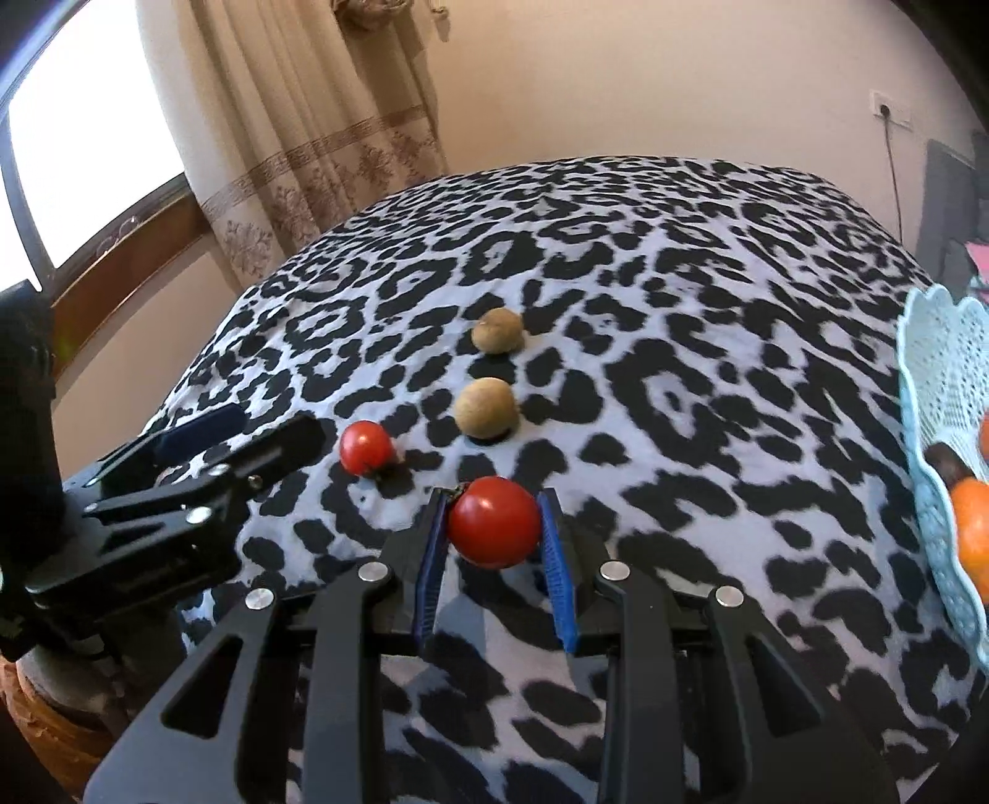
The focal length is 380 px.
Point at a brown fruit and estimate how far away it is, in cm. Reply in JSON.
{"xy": [496, 333], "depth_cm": 20.5}
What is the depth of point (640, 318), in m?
0.204
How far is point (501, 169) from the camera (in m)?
0.476
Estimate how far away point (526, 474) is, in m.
0.160
